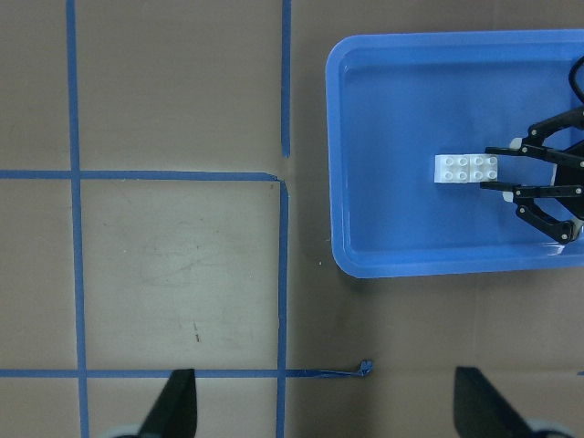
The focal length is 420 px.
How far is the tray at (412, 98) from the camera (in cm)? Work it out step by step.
Physical span ~ 26.5 cm
Edges: (454, 33), (461, 272)
Span in pixels = sqrt((461 - 454)**2 + (272 - 33)**2) = 239 px
Distance = focal length * physical span / span in pixels = 420 * 26.5 / 239 = 46.6 cm
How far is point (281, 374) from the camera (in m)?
0.52
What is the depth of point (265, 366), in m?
0.52
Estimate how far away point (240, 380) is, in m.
0.52
